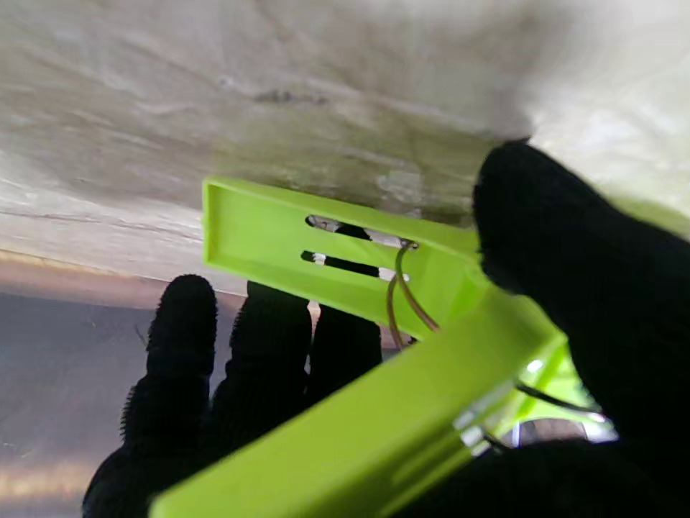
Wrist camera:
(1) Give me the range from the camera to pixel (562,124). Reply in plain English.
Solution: Relative to the camera, pixel (562,124) sits at a depth of 7.5 cm.
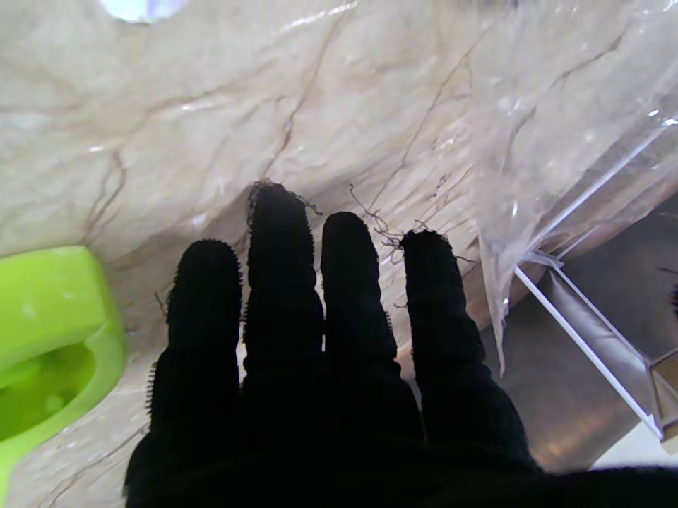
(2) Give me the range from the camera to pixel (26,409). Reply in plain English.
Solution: Relative to the camera, pixel (26,409) sits at a depth of 12.6 cm.
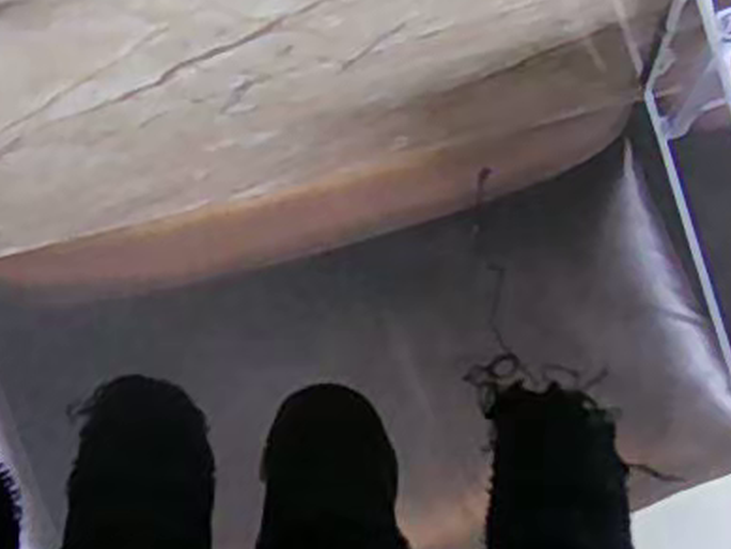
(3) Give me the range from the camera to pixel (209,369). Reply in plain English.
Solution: Relative to the camera, pixel (209,369) sits at a depth of 49.9 cm.
